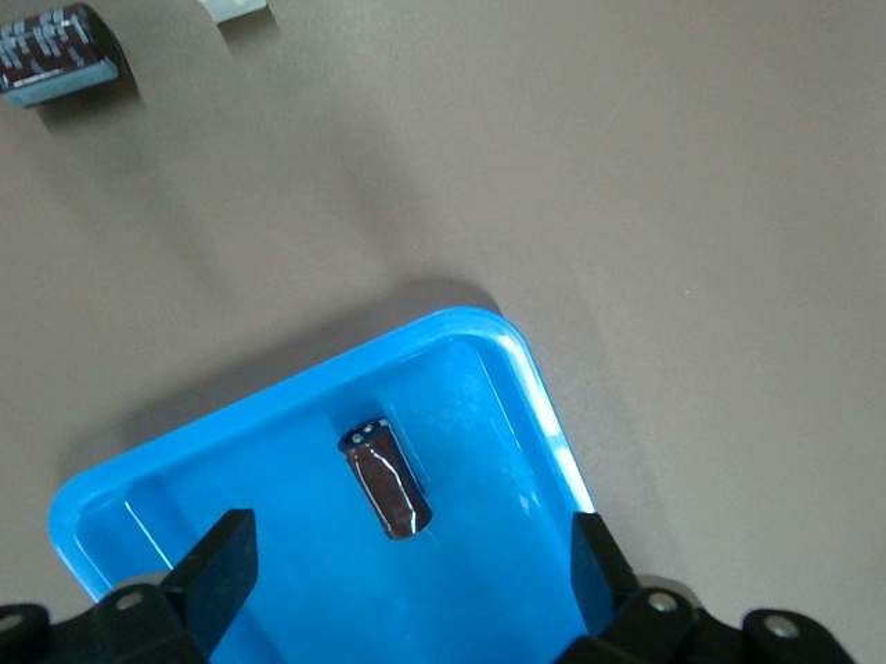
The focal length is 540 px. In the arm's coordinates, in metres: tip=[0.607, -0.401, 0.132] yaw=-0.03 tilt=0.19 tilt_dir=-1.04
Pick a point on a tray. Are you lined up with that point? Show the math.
Tray: pixel (277, 394)
Spot straight below the gripper: (403, 390)
Gap right in the image ≈ -0.061 m
Gap up in the image ≈ 0.011 m
Image right, in the arm's axes = (cos(yaw), sin(yaw)) = (cos(-0.03), sin(-0.03)) = (1.000, -0.030)
Image up, in the arm's axes = (-sin(yaw), cos(yaw)) = (0.030, 1.000)
Move = gap right × image right + gap up × image up = -0.061 × (1.000, -0.030) + 0.011 × (0.030, 1.000) = (-0.061, 0.013) m
Goal = tip + move = (0.607, -0.401) + (-0.061, 0.013) = (0.546, -0.388) m
Length of the move = √((-0.061)² + 0.013²) = 0.062 m
Lined up (within 0.02 m)? 0.062 ≥ 0.02, so no
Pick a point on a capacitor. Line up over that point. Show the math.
Capacitor: pixel (386, 477)
Spot straight below the gripper: (403, 390)
Gap right in the image ≈ -0.011 m
Gap up in the image ≈ -0.038 m
Image right, in the arm's axes = (cos(yaw), sin(yaw)) = (cos(-0.03), sin(-0.03)) = (1.000, -0.030)
Image up, in the arm's axes = (-sin(yaw), cos(yaw)) = (0.030, 1.000)
Move = gap right × image right + gap up × image up = -0.011 × (1.000, -0.030) + (-0.038) × (0.030, 1.000) = (-0.012, -0.038) m
Goal = tip + move = (0.607, -0.401) + (-0.012, -0.038) = (0.595, -0.439) m
Length of the move = √((-0.012)² + (-0.038)²) = 0.040 m
Already lined up (within 0.02 m)? 0.040 ≥ 0.02, so no
